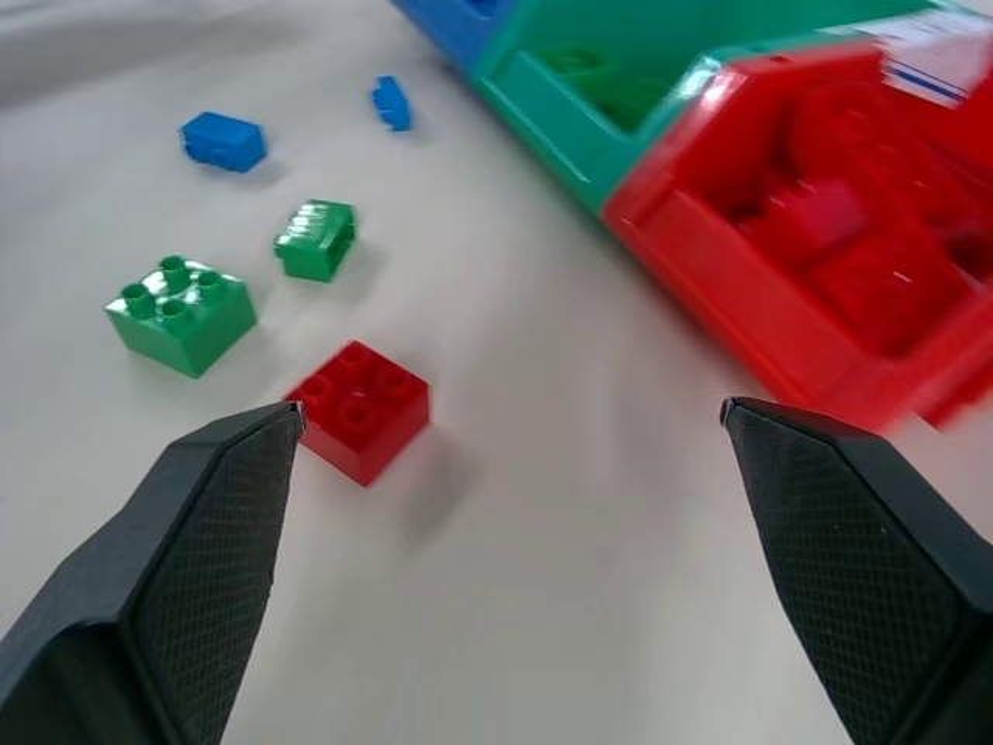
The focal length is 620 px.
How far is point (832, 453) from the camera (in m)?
0.074
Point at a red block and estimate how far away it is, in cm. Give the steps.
Location: (360, 408)
Opposite edges: (316, 453), (399, 365)
Size in pixels = √((399 - 316)² + (453 - 365)²) = 121 px
True size ≈ 3.5 cm
Depth = focal length × true size / size in pixels = 620 × 3.5 / 121 = 17.9 cm
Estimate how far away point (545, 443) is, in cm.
19.1
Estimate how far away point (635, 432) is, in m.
0.193
